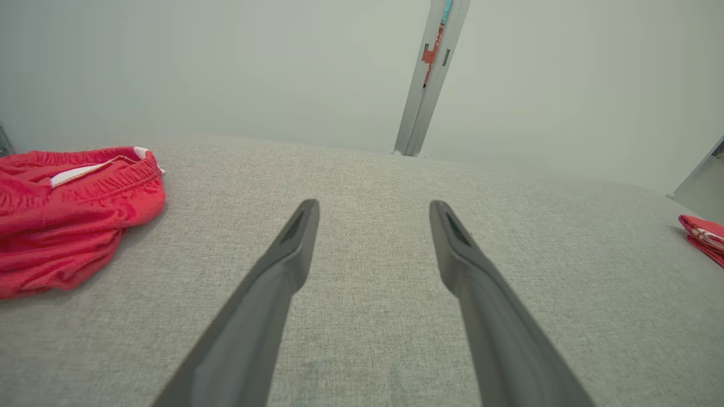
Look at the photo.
At what distance from the camera does the point at (497, 300) appear? Give it in millimeters. Leave out the unit. -> 65
Give me the range from the camera to the point at (651, 276). Give it in millimeters. Leave out the unit. -> 276
Looking at this photo, is the point at (54, 170) farther from the camera than the point at (268, 362)? -> Yes.
How far does the camera sit from the point at (322, 339)? Give it in millimeters. Leave out the unit. -> 170
